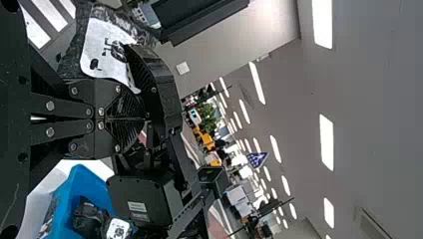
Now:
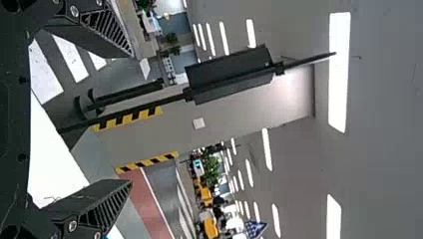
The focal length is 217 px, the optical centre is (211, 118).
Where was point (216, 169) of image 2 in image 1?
[213, 115]
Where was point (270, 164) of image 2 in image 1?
[263, 98]
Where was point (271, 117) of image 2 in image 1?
[257, 46]
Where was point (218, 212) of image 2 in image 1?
[223, 154]
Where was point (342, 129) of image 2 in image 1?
[329, 46]
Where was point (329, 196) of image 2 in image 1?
[321, 116]
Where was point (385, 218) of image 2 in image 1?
[373, 123]
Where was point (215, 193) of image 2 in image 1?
[216, 137]
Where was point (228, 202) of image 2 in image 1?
[230, 143]
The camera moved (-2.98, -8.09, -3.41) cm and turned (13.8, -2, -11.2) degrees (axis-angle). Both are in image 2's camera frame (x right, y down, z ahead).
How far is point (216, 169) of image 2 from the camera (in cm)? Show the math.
Match in image 1: (213, 115)
Lens distortion: small
Corrected for the turn = (213, 115) rotated by (-13.8, 2, 11.2) degrees = (216, 169)
Shift in x = 216 - 216 = 0 px, too small to triangulate
Depth by eye ~ 1132.8 cm
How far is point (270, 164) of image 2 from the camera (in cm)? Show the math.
Match in image 1: (263, 98)
Lens distortion: small
Corrected for the turn = (263, 98) rotated by (-13.8, 2, 11.2) degrees = (270, 162)
Shift in y = 162 - 164 = -2 px, too small to triangulate
Depth by eye ~ 540.6 cm
